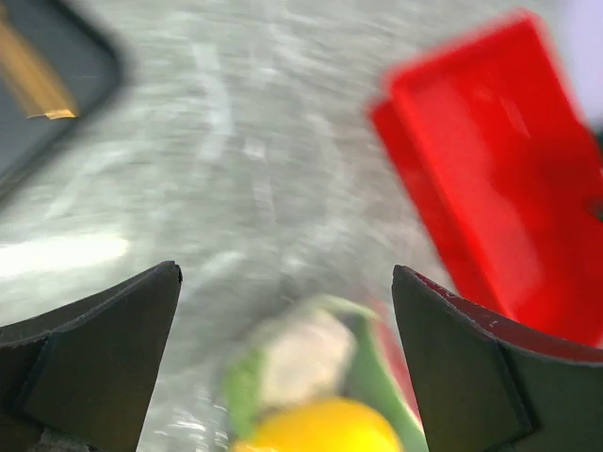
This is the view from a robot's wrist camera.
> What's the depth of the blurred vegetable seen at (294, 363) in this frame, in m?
~0.311 meters
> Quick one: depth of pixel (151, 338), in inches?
~4.8 inches
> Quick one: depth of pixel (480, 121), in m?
~0.538 meters
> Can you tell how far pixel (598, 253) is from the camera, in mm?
~566 millimeters
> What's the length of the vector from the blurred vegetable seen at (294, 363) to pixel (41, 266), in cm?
~23.0 centimeters
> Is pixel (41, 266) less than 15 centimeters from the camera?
no
